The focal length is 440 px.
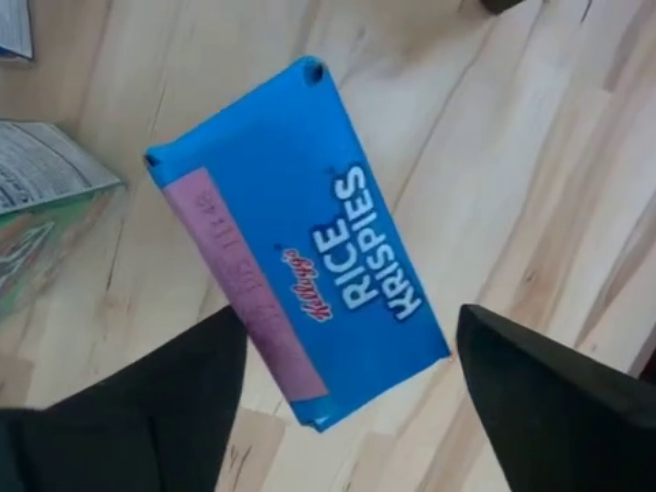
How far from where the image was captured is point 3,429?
0.107 ft

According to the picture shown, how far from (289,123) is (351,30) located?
130 mm

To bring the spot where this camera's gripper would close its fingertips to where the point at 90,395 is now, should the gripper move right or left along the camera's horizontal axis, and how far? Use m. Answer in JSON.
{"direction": "left", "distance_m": 0.039}

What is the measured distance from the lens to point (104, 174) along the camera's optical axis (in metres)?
0.18

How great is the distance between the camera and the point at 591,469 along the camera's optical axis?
64mm

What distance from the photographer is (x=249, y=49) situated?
193 millimetres

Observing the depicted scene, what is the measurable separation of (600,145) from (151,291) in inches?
9.22

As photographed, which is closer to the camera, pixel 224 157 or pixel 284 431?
pixel 224 157

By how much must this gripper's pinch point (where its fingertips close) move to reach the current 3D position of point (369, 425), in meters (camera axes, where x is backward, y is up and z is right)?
(-0.132, -0.079, 0.016)

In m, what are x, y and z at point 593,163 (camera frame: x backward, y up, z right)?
(-0.228, 0.042, 0.134)

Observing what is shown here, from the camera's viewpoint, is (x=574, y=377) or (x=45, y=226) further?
(x=45, y=226)

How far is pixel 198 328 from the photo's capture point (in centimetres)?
8.6

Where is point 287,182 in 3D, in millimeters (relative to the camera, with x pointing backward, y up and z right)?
(-92, 13, -9)

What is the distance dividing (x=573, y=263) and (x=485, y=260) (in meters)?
0.05

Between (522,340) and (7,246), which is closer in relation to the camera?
(522,340)

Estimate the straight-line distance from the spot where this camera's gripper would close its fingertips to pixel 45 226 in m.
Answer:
0.10

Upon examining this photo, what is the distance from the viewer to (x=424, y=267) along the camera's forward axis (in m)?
0.23

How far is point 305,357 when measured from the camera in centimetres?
10.0

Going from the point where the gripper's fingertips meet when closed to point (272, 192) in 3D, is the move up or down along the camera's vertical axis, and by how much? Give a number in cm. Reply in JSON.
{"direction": "up", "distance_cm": 3.0}

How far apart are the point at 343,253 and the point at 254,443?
17.5cm

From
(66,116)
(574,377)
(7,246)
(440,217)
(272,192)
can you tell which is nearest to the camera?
(574,377)

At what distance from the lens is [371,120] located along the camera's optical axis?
0.680 ft

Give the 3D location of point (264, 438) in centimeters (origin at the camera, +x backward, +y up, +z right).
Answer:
(-23.4, -10.2, -3.4)

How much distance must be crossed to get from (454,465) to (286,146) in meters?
0.23

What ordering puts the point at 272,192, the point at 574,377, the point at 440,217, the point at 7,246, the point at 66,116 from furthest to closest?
the point at 440,217, the point at 66,116, the point at 7,246, the point at 272,192, the point at 574,377

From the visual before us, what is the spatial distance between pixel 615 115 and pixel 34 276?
0.27 metres

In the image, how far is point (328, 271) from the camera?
100 millimetres
